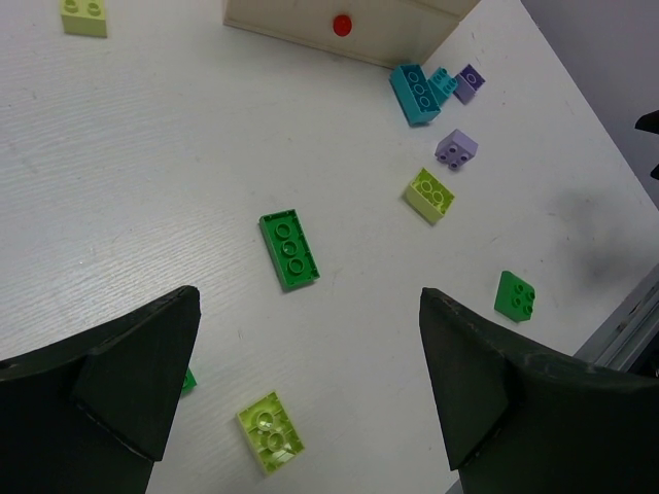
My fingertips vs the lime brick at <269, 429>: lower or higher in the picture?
higher
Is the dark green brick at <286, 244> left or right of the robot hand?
left
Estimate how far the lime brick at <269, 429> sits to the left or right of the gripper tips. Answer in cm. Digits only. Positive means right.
-3.1
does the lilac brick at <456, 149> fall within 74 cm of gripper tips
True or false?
true
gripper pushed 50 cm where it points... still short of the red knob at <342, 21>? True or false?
false
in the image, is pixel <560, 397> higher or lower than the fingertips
lower
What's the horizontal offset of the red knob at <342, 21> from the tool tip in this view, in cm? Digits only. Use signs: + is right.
2.3
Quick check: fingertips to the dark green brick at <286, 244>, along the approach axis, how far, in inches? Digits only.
5.5
